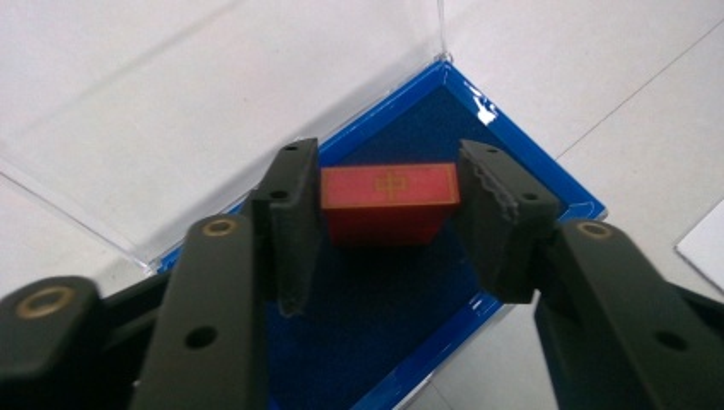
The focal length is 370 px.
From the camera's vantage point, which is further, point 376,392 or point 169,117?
point 169,117

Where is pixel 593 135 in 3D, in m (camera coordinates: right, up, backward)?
(0.097, 0.029, -0.154)

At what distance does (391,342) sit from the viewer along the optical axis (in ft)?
0.380

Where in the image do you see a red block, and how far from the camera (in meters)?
(388, 200), 0.095 meters

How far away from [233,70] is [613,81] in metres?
0.170

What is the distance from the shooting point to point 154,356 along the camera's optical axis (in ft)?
0.153

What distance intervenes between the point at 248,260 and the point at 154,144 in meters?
0.118

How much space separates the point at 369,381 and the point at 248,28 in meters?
0.161

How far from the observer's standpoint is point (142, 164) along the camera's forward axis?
0.499 ft

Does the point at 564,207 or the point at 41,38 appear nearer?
the point at 564,207

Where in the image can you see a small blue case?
(547, 183)

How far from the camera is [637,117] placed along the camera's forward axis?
6.18 inches

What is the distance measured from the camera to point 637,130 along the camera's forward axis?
15.5cm

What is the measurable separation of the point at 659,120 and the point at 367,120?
12.6 centimetres

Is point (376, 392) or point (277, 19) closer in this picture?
point (376, 392)

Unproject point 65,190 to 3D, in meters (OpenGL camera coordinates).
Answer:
(-0.120, 0.006, -0.149)

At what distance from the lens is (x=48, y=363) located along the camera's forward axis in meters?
0.046

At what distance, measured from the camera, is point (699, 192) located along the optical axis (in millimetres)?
146

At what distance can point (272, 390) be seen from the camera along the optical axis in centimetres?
11.2
